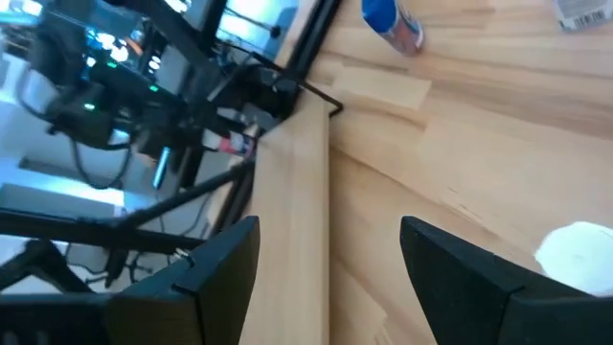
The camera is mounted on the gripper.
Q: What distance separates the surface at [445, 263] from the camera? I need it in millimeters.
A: 79
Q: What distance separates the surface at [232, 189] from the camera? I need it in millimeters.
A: 723
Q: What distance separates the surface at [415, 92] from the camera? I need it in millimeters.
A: 415
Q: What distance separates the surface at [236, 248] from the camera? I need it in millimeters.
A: 79
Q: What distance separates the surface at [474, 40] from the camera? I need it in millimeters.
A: 367
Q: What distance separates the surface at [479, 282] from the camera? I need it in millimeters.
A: 67
